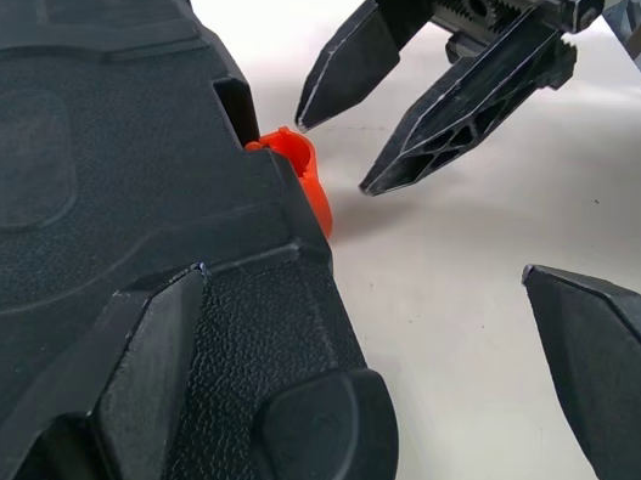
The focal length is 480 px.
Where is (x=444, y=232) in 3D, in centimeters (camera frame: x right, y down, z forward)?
(5.1, -0.3, 19.8)

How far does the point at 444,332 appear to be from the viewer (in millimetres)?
168

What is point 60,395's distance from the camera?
0.060 metres

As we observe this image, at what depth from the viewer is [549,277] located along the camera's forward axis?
93 millimetres

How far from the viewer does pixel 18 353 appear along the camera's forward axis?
9.5 centimetres

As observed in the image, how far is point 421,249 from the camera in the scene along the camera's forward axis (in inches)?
7.53

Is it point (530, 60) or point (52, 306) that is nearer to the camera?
point (52, 306)

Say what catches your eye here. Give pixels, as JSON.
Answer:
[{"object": "latch", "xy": [297, 164]}]

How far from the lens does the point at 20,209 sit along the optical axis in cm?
11.8

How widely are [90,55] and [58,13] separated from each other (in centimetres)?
3.3

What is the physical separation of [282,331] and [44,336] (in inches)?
1.89

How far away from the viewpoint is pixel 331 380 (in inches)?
3.66

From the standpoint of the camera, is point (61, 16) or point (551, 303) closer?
point (551, 303)

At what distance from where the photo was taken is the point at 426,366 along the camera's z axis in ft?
0.522

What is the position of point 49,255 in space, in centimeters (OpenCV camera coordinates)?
(-6.2, 0.4, 11.0)

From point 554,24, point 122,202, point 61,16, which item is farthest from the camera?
point 61,16

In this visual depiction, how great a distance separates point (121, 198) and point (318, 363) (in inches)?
2.58

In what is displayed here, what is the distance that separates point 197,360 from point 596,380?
0.238ft
